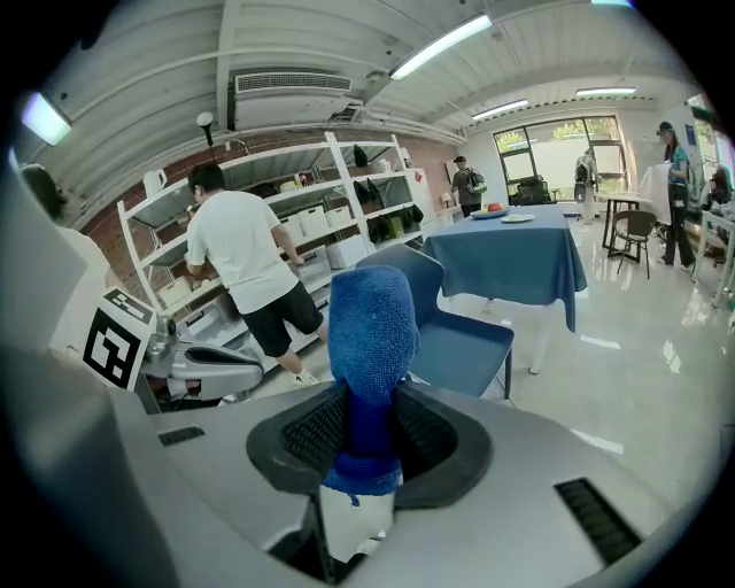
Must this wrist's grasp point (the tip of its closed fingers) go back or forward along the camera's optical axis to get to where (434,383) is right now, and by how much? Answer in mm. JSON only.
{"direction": "forward", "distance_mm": 412}

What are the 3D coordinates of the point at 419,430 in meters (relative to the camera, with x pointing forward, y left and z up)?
(0.074, -0.025, -0.070)

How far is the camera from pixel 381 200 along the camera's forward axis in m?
2.579

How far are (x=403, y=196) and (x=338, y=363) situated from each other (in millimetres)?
2699

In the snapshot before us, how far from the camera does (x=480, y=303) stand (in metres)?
1.434

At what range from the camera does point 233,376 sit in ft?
0.493

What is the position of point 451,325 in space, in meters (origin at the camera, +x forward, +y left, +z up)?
(0.729, -0.359, -0.139)

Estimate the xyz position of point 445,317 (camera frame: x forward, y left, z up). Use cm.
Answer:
(79.4, -35.3, -11.1)

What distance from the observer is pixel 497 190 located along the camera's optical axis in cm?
402.2

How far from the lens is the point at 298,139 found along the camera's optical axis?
1765 mm

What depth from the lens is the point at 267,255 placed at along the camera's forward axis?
37.02 inches

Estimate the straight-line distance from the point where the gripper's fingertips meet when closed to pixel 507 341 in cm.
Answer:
67.9

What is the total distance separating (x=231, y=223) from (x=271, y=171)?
1.182 m

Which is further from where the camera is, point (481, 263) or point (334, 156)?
point (334, 156)

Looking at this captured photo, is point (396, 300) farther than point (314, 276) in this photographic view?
No

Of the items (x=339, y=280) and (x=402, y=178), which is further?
(x=402, y=178)

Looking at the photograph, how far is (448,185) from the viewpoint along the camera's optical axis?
3817 millimetres

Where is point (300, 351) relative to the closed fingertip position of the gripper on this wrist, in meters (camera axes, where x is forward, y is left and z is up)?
(1.641, 0.767, -0.570)

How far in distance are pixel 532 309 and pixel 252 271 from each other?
2046mm

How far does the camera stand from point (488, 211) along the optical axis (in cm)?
79.5

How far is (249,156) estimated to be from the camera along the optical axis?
1.037m

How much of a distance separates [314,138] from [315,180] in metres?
0.722

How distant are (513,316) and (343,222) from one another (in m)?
1.752

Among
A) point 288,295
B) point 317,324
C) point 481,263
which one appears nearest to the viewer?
point 481,263

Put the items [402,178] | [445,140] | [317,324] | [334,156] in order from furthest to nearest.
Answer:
[445,140] > [402,178] > [334,156] > [317,324]

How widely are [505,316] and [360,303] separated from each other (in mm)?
1534

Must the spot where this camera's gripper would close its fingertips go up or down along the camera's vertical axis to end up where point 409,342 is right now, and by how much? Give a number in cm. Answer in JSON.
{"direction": "up", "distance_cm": 2.4}
